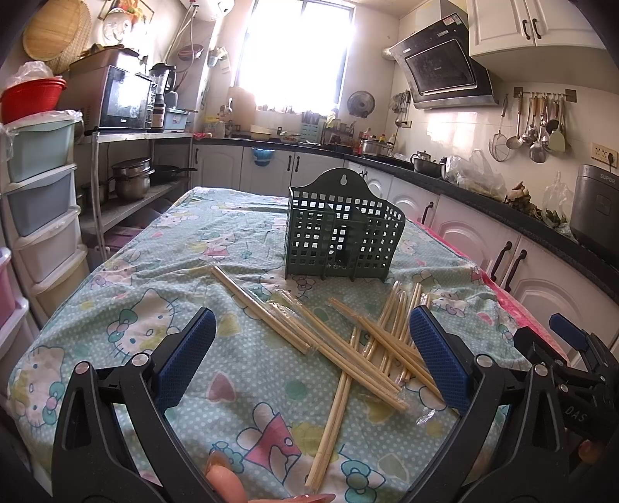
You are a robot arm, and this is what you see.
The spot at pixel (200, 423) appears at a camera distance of 13 cm.
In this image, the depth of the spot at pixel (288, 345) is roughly 23 cm.
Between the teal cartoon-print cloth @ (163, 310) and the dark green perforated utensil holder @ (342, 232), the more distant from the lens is the dark green perforated utensil holder.
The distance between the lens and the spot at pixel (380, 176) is 128 cm.
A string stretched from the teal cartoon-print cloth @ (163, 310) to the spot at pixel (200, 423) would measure 14 cm.
